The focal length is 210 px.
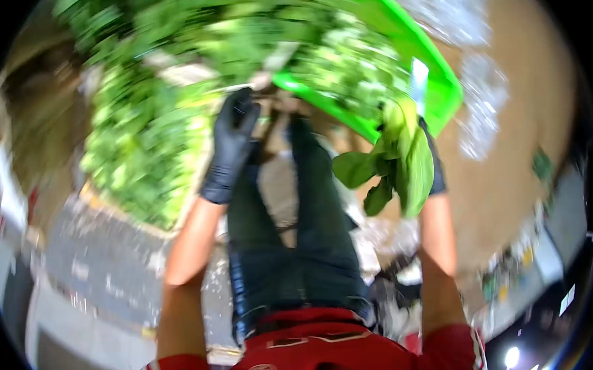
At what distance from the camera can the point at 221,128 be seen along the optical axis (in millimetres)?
268

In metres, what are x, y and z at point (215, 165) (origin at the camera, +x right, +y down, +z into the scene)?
(-0.114, -0.028, 0.274)

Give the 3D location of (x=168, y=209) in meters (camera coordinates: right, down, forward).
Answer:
(-0.482, 0.091, 0.658)

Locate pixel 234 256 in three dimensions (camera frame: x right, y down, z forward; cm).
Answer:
(-16.1, 18.6, 49.6)

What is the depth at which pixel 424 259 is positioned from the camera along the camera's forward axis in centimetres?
31.2

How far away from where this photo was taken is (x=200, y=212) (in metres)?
0.281

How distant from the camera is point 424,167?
232 mm

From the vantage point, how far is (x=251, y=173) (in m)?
0.701

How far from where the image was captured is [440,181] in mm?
297

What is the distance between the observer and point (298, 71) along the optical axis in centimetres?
72.7

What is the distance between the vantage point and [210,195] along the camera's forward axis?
27.2 centimetres

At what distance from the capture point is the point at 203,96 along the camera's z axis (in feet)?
1.330

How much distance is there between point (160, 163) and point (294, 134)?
22.05 inches
